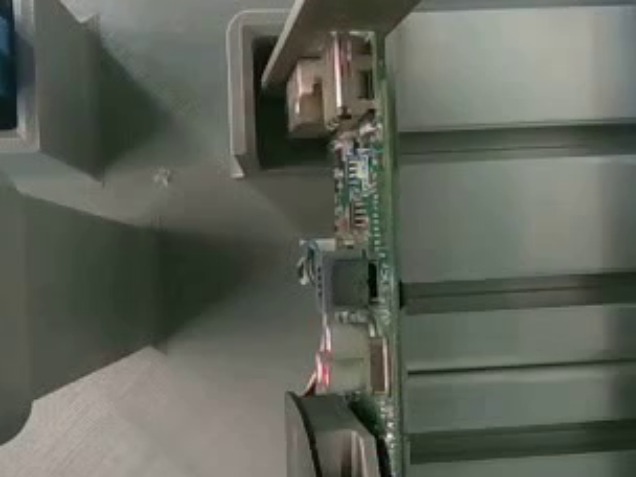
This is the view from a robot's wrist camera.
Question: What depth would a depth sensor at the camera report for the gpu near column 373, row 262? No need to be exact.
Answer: 0.14 meters

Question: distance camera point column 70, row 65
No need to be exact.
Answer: 0.19 meters

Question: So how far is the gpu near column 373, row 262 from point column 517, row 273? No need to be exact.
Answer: 0.09 meters

